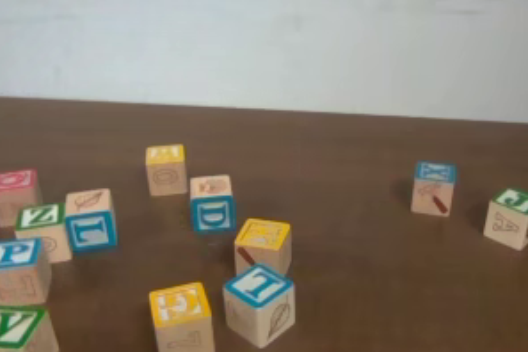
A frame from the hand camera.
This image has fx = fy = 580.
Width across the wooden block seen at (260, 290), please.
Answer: 1.8 inches
